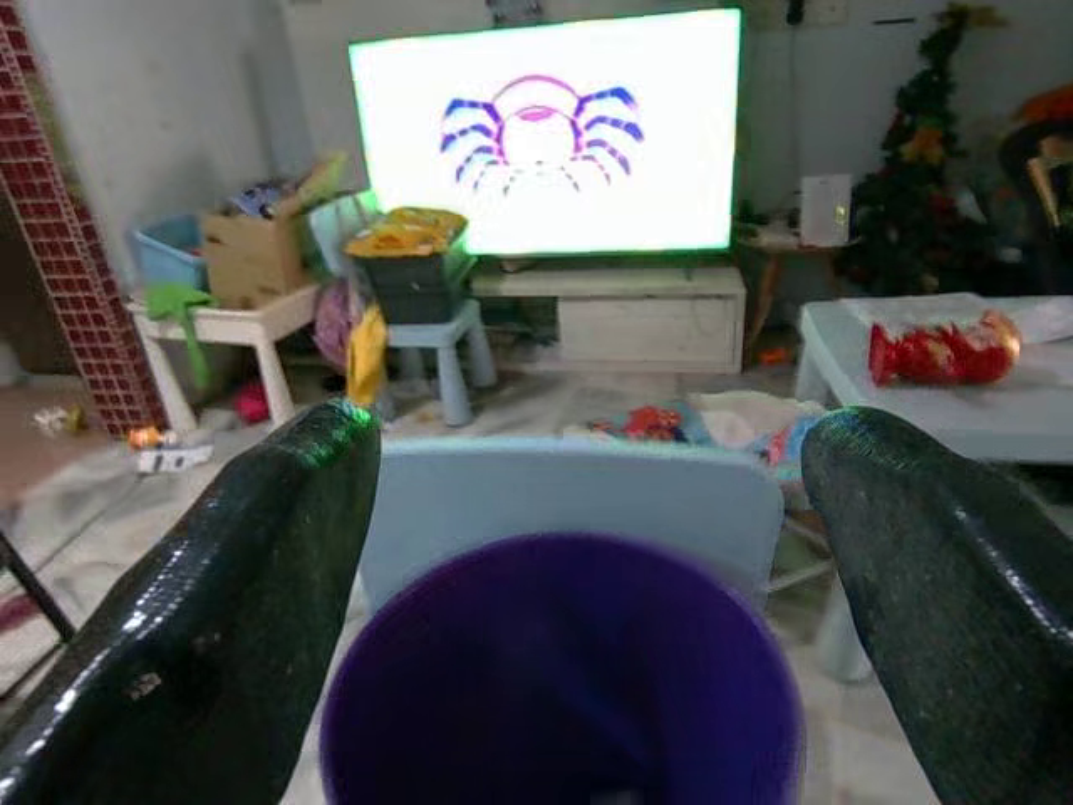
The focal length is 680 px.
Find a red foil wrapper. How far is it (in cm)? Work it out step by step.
Position in the image: (948, 353)
Edges: (941, 326), (948, 383)
Size in the image = √((948 - 941)² + (383 - 326)²) = 57 px
Real size ≈ 8.5 cm
Depth = focal length · real size / size in the image = 680 · 8.5 / 57 = 101.4 cm
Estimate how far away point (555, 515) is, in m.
0.573
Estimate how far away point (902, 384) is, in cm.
100.0
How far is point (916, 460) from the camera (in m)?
0.076
